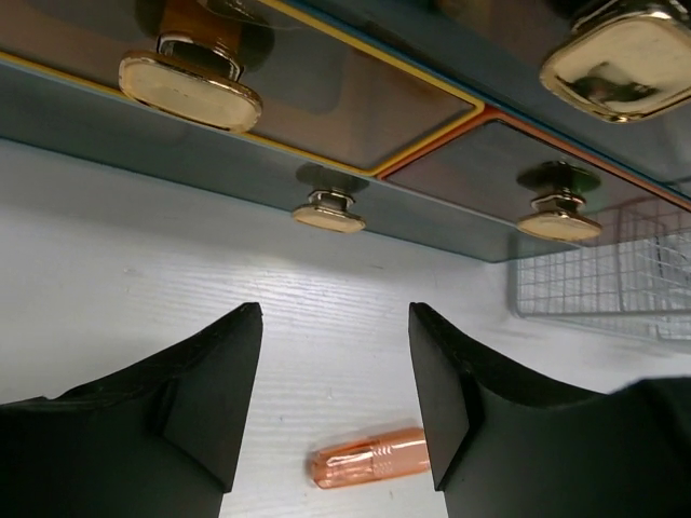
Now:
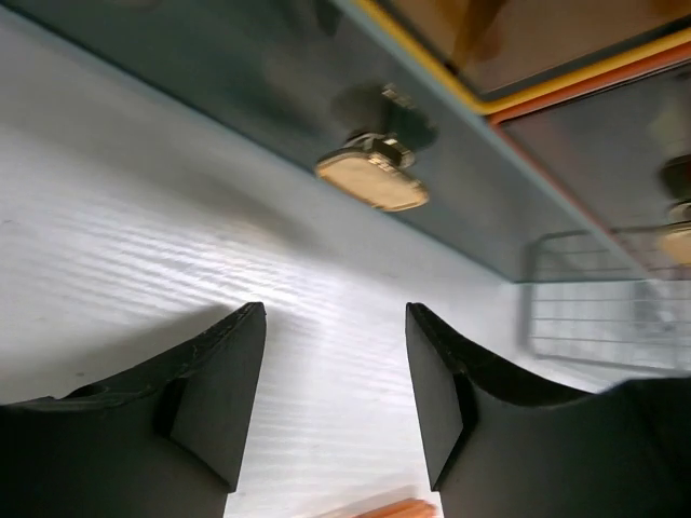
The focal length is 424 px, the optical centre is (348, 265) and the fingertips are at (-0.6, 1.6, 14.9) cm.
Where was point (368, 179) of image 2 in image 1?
[323, 219]
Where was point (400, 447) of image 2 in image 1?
[399, 390]
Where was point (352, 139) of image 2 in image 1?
[310, 195]
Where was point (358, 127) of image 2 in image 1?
[314, 187]
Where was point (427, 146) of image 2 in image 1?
[358, 190]
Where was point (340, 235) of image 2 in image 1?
[330, 248]
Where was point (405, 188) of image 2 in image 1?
[348, 221]
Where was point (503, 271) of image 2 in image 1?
[478, 253]
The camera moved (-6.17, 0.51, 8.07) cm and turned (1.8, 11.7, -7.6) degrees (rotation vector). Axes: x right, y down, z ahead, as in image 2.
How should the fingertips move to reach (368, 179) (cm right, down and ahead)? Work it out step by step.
In image 1: (323, 219)
Lens distortion: small
With the camera's turn undone = (323, 219) rotated by (-1.8, -11.7, 7.6) degrees = (240, 222)
Parallax in x = 240 − 368 = -128 px
Pixels from centre = 240 − 348 = -108 px
Depth = (focal length × move right − pixels from centre × move ahead) ÷ parallax = (424 × (-6.17) − (-108) × 8.07) ÷ (-128) = (-2616.08 − (-871.56)) ÷ (-128) = -1744.52 ÷ (-128) = 13.6 cm
Right of the camera = (x − centre x) × depth ÷ focal length = (368 − 348) × 13.6 ÷ 424 = 0.6 cm
Down from the camera = (y − centre y) × depth ÷ focal length = (179 − 265) × 13.6 ÷ 424 = -2.8 cm
From the fingertips = (right, down, depth) − fingertips = (0.6, -2.8, 13.6) − (-0.6, 1.6, 14.9) = (1.2, -4.4, -1.3) cm
If I closed now, would that point be between the fingertips? no
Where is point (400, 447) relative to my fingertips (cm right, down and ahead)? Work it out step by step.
In image 1: (399, 390)
Lens distortion: small
With the camera's turn undone = (399, 390) rotated by (-1.8, -11.7, 7.6) degrees = (294, 405)
Parallax in x = 294 − 400 = -106 px
Pixels from centre = 294 − 348 = -54 px
Depth = (focal length × move right − pixels from centre × move ahead) ÷ parallax = (424 × (-6.17) − (-54) × 8.07) ÷ (-106) = (-2616.08 − (-435.78)) ÷ (-106) = -2180.3 ÷ (-106) = 20.6 cm
Right of the camera = (x − centre x) × depth ÷ focal length = (400 − 348) × 20.6 ÷ 424 = 2.5 cm
Down from the camera = (y − centre y) × depth ÷ focal length = (447 − 265) × 20.6 ÷ 424 = 8.8 cm
From the fingertips = (right, down, depth) − fingertips = (2.5, 8.8, 20.6) − (-0.6, 1.6, 14.9) = (3.1, 7.2, 5.7) cm
If I closed now, would that point be between the fingertips? no
